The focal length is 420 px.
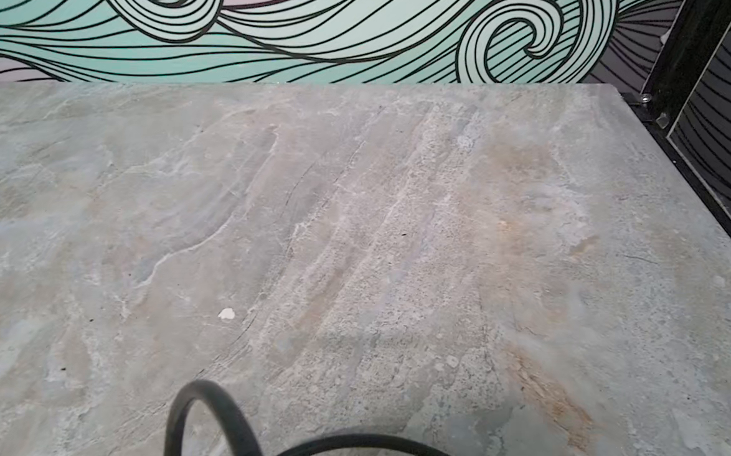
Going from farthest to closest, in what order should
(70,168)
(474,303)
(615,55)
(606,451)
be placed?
(615,55), (70,168), (474,303), (606,451)

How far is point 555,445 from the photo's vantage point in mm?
178

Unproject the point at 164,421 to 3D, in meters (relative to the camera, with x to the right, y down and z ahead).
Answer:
(-0.092, 0.084, 0.190)

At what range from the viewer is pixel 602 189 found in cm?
30.1

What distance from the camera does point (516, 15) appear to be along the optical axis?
40.2 cm

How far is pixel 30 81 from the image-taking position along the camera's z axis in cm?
44.2

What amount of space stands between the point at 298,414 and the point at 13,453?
123 millimetres

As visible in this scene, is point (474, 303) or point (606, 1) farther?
point (606, 1)

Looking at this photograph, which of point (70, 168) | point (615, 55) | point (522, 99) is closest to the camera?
point (70, 168)

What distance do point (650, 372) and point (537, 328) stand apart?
0.06m

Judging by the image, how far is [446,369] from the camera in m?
0.20

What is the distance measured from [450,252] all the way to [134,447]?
0.19m

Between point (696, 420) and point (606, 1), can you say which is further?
point (606, 1)

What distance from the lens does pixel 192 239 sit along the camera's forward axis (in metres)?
0.27

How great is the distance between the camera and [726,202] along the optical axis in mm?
357

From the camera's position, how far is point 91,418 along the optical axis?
7.54 inches

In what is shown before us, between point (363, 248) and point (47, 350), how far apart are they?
0.17 meters

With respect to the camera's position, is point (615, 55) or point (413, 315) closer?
point (413, 315)

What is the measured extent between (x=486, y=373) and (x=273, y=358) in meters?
0.11

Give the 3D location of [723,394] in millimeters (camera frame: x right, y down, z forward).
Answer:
(176, 76, 192)

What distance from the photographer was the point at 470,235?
271 mm

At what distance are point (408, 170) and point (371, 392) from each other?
0.559 feet

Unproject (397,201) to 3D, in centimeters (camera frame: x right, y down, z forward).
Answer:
(2.4, -1.6, 29.6)
